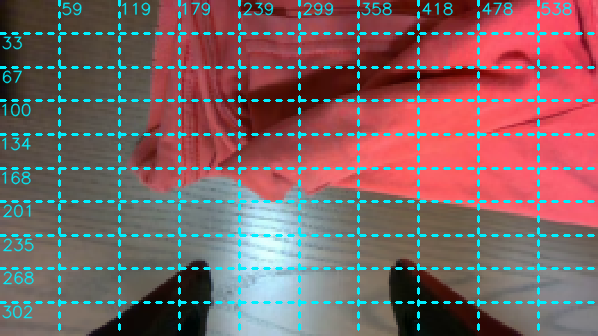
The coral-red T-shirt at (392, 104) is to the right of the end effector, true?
yes
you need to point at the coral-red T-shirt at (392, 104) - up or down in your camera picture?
up
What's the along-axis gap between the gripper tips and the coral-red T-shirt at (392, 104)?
around 7.0 cm
